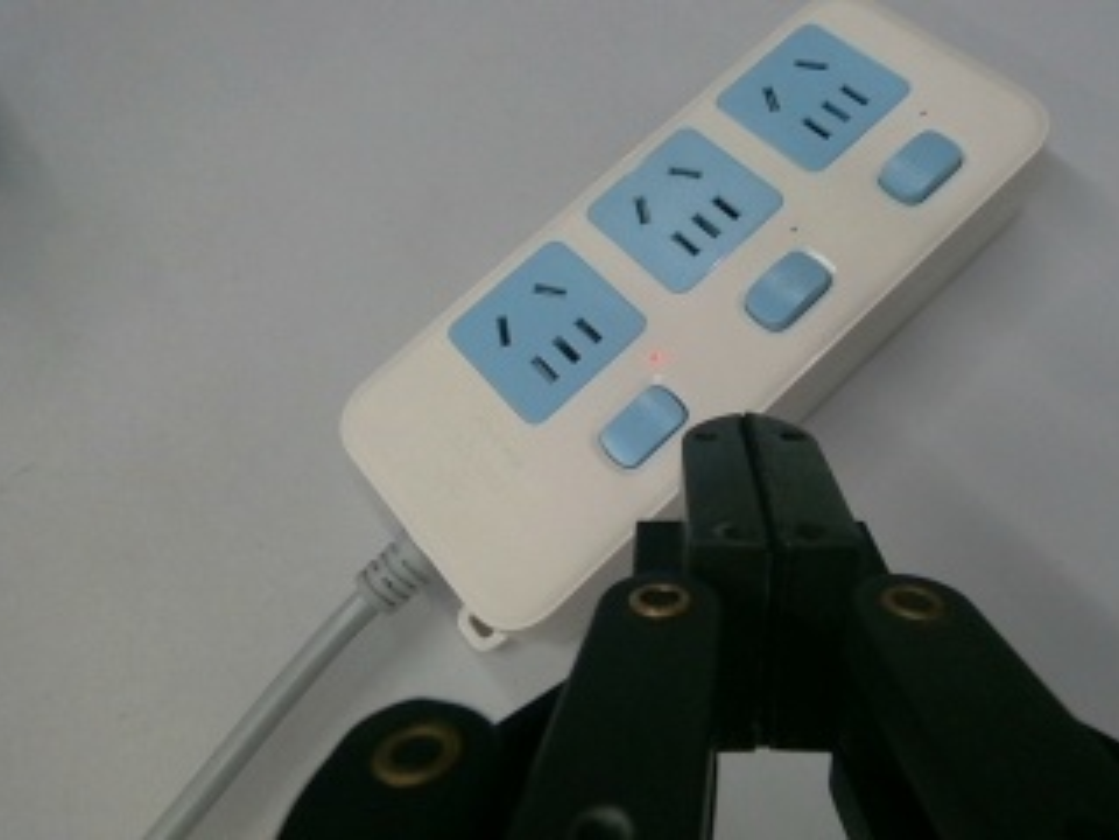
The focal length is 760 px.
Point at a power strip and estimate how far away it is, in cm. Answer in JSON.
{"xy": [718, 281], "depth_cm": 16.6}
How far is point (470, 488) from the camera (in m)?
0.158
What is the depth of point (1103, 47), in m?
0.206
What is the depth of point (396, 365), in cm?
17.2
